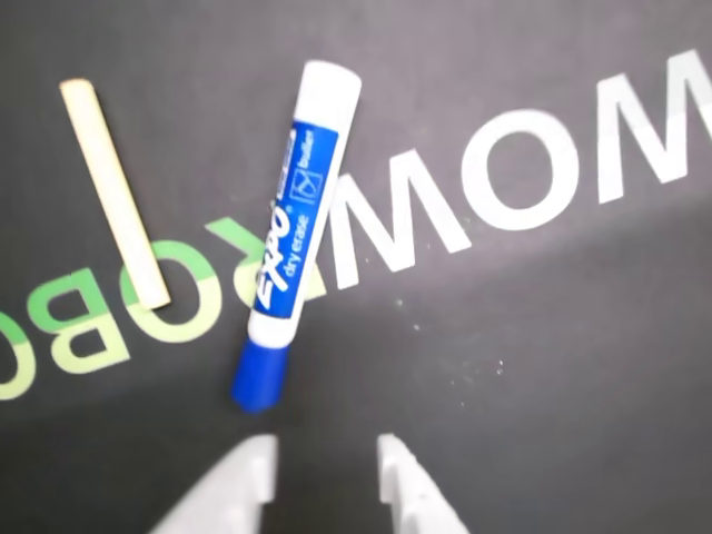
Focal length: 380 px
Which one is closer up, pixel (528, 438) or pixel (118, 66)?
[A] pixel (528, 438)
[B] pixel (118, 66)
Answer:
[B] pixel (118, 66)
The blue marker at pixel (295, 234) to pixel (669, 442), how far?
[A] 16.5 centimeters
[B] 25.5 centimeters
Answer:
[A] 16.5 centimeters
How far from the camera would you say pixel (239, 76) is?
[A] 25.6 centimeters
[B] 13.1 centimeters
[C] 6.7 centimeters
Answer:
[B] 13.1 centimeters
